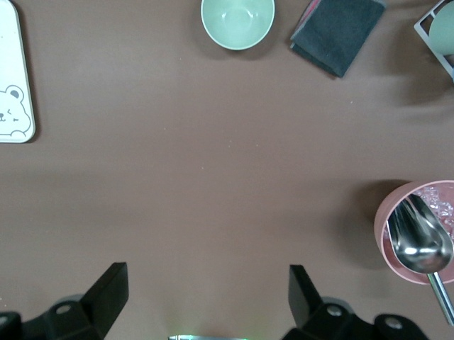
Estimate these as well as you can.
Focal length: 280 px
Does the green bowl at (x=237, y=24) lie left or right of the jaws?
right
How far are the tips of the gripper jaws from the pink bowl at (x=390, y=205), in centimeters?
about 42.9 centimeters
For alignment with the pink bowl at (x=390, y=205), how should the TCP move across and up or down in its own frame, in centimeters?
right 29.6 centimeters; down 3.7 centimeters
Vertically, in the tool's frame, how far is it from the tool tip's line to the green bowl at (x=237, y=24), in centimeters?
up 27.9 centimeters
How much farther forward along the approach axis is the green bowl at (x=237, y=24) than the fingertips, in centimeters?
about 35.0 centimeters
